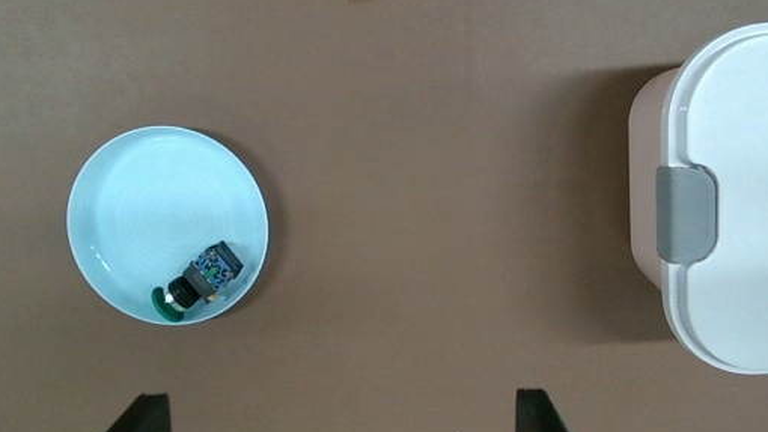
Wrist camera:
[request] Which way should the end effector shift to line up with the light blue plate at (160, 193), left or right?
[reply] left
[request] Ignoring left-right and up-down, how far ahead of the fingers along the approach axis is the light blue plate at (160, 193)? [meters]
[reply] about 0.381 metres
